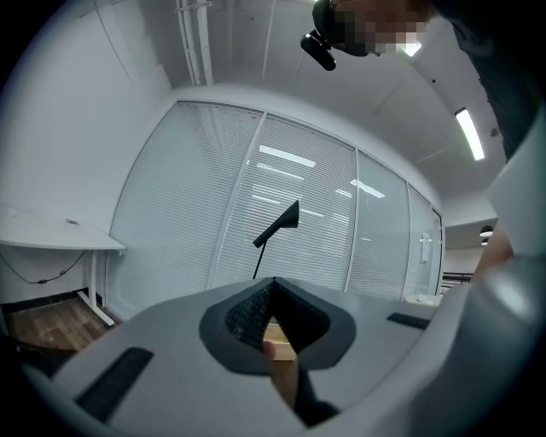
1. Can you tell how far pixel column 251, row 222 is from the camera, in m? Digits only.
0.915
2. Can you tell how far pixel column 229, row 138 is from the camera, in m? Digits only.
0.985
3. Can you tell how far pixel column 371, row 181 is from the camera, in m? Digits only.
1.191
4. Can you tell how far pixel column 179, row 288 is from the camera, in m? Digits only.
0.752
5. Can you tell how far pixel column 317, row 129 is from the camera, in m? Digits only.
1.144
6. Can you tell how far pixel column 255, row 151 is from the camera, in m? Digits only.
1.005
